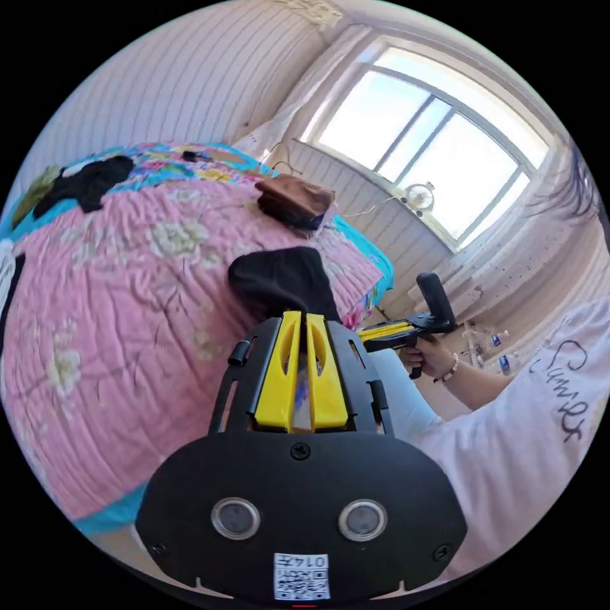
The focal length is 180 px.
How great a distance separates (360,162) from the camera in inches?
60.06

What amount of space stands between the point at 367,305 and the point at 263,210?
0.62 metres

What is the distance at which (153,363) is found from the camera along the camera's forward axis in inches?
8.82

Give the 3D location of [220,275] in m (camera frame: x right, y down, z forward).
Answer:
(-0.213, -0.090, 0.407)

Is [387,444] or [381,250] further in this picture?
[381,250]

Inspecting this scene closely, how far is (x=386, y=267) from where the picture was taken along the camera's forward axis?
1008mm

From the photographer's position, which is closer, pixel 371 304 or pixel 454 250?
pixel 371 304

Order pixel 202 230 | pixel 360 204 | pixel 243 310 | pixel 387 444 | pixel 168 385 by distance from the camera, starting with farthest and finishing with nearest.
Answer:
pixel 360 204 → pixel 202 230 → pixel 243 310 → pixel 168 385 → pixel 387 444

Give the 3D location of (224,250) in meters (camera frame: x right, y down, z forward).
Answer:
(-0.234, -0.175, 0.459)

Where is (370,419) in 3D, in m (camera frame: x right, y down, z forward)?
(0.024, 0.042, 0.060)

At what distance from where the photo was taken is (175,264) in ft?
1.19

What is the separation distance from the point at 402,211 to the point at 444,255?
56.9 centimetres

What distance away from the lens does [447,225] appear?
4.363ft

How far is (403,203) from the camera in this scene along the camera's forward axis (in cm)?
135.0

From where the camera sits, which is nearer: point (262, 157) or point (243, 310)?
point (243, 310)

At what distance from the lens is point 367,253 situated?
1.02 m

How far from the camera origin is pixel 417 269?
5.032ft

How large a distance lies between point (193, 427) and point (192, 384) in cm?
7.2

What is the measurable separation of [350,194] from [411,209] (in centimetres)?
63.1

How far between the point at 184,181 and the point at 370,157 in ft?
6.09

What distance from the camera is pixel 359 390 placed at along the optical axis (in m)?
0.07

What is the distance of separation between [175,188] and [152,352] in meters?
0.72

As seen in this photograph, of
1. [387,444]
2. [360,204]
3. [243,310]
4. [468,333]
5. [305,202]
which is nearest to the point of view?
[387,444]
